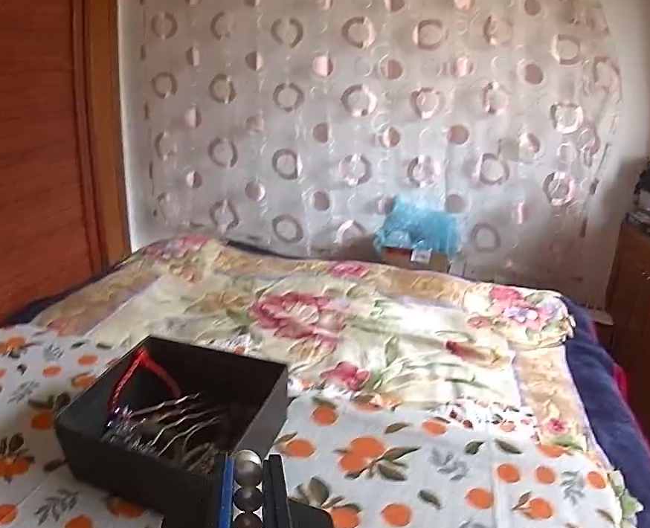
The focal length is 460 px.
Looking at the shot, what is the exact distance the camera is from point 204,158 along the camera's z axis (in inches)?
86.53

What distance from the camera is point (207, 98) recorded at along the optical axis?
2.096m

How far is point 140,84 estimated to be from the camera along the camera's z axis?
2116mm

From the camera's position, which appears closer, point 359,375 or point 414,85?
point 359,375

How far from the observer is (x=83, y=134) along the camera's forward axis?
48.46 inches

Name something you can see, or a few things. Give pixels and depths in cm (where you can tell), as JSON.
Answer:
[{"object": "necklace beads", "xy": [248, 495]}, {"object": "floral quilt", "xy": [362, 316], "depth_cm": 119.6}]

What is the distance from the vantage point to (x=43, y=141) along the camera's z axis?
42.54 inches

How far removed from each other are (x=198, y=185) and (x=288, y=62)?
2.523ft

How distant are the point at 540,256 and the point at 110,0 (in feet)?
7.892

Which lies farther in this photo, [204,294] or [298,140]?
[298,140]

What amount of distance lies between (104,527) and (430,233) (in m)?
1.916

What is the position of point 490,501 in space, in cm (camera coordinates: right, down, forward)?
(12.7, 16.2, 28.4)

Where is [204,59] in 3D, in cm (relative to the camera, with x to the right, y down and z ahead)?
(-53.1, -102.1, 202.8)

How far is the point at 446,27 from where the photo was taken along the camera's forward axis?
1.791 m

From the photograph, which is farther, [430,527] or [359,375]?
[359,375]

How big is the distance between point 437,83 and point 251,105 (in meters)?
0.853

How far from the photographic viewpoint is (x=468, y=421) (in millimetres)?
747

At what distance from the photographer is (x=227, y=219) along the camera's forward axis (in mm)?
2284
